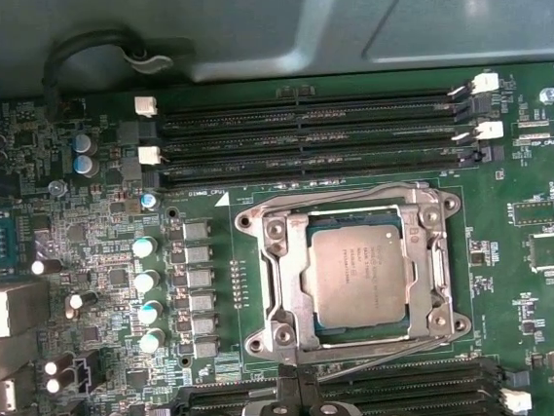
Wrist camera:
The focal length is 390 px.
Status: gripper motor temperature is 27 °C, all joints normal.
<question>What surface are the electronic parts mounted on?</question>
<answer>A green circuit board</answer>
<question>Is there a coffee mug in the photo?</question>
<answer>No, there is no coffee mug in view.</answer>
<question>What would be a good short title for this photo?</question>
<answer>Processor seated in a motherboard socket</answer>
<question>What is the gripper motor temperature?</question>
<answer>The gripper motor temperature is 27 °C.</answer>
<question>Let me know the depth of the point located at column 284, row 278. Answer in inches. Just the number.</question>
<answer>6.5</answer>
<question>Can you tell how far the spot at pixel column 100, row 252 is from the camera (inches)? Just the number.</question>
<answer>6.6</answer>
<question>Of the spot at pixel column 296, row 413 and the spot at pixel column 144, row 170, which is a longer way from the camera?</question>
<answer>spot at pixel column 144, row 170</answer>
